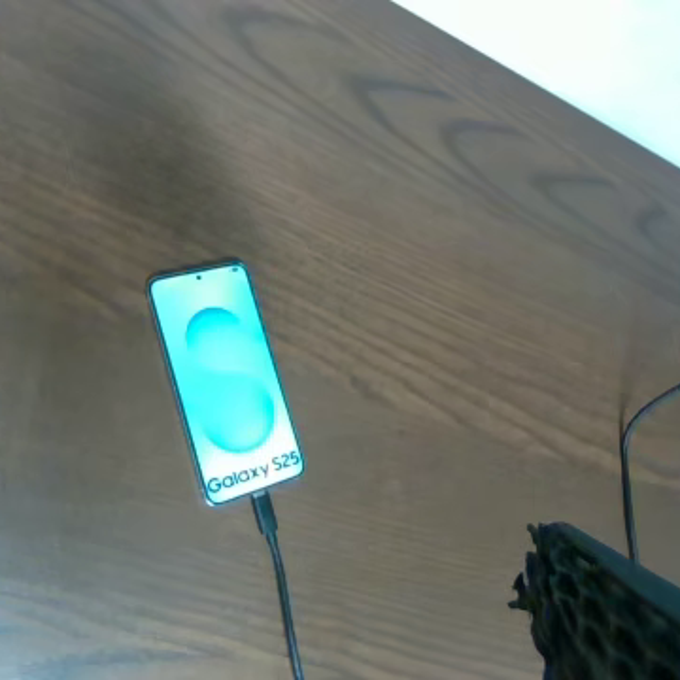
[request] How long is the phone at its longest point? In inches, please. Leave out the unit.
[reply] 5.7
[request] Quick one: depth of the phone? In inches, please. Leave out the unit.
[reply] 15.3
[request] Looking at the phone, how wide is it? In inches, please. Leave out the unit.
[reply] 2.7
